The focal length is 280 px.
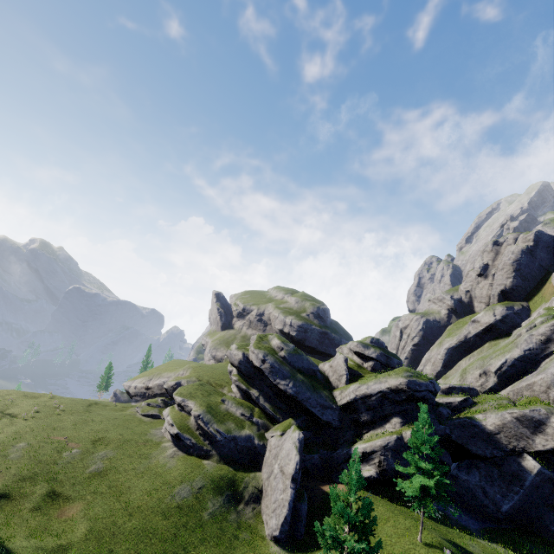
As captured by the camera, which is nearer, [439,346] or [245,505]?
[245,505]

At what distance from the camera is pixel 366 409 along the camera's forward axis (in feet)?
109

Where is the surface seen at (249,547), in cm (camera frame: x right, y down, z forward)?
(-237, 2351, 2408)

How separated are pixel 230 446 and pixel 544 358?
4509cm

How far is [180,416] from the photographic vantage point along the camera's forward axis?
35812 millimetres

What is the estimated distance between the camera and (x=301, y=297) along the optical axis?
2918 inches

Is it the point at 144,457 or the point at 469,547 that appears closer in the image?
the point at 469,547

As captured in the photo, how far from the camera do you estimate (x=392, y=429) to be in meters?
31.0

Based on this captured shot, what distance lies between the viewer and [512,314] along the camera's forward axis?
5788 centimetres

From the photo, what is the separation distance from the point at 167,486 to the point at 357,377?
26.3 meters

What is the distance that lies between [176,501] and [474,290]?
76050mm

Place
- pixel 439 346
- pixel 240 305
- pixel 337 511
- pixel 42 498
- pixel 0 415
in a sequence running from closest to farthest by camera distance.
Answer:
pixel 337 511 → pixel 42 498 → pixel 0 415 → pixel 439 346 → pixel 240 305

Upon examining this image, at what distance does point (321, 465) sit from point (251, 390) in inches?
493

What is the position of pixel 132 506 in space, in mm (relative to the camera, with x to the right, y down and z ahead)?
(-12837, 20470, 24672)

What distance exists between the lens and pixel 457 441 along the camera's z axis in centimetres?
3167

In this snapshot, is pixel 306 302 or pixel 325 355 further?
pixel 306 302

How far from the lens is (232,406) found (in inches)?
1463

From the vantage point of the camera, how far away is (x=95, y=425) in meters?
35.5

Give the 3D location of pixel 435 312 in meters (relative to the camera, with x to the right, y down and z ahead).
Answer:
(41.86, 9.47, 73.00)

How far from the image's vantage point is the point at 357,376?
40.9m

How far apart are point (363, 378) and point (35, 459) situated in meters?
37.6

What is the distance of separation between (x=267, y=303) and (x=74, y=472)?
5222 centimetres

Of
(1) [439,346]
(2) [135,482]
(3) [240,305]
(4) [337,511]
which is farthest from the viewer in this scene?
(3) [240,305]
